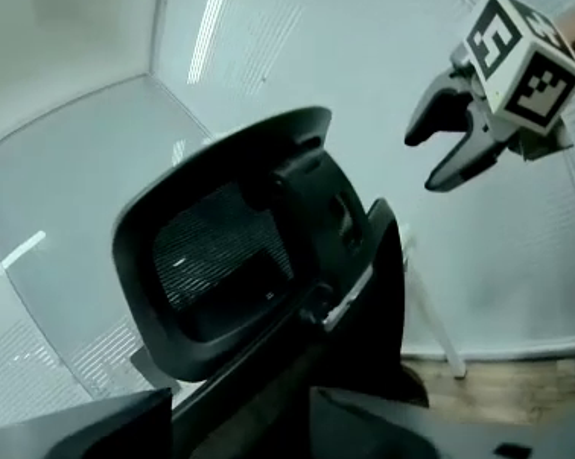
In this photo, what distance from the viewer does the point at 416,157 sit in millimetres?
774

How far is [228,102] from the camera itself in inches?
44.18

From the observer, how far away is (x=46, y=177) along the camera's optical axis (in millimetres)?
762

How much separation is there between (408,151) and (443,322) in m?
0.774

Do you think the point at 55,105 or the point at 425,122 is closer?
the point at 425,122

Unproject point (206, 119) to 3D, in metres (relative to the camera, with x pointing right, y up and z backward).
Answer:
(-0.451, 0.669, -1.279)

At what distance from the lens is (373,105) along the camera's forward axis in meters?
0.775

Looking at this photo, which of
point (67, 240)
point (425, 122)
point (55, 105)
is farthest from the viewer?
point (55, 105)

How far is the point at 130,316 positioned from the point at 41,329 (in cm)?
39.3

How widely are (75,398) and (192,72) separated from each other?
5.588ft

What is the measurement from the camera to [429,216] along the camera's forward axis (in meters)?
0.833

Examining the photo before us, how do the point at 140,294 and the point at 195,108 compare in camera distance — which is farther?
the point at 195,108

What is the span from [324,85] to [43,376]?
1.581m

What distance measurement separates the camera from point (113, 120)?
1.059 meters

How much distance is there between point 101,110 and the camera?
1046 millimetres

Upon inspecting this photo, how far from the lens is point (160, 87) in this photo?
4.302ft

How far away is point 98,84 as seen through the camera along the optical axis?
1.096 meters

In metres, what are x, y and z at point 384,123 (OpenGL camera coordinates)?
(0.337, 0.369, -0.786)

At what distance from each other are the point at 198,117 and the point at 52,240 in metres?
1.054

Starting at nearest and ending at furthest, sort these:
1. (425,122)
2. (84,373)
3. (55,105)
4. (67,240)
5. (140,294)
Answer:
(140,294) → (425,122) → (84,373) → (67,240) → (55,105)

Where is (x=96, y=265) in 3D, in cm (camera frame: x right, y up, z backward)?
(-79.9, -12.0, -75.7)

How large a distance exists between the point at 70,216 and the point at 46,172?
0.312 meters
